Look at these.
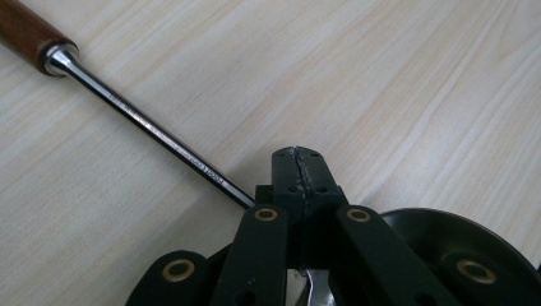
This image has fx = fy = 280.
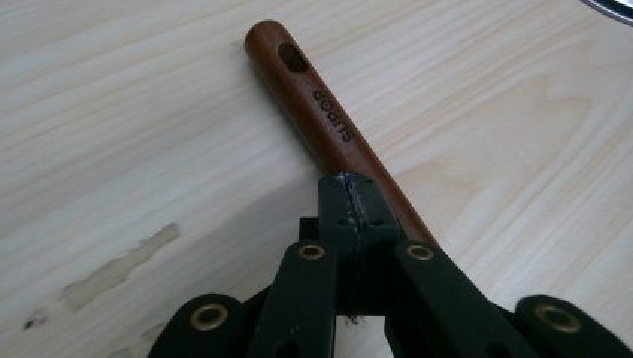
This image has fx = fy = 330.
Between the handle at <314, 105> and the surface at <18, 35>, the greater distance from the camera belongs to the surface at <18, 35>.
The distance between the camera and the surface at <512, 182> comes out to 134 mm.
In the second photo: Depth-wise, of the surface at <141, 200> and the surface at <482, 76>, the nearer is the surface at <141, 200>.
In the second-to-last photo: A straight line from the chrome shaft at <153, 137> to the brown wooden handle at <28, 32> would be 60 mm long.
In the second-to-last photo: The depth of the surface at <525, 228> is 135 mm.
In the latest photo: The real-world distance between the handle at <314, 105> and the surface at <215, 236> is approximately 56 mm.
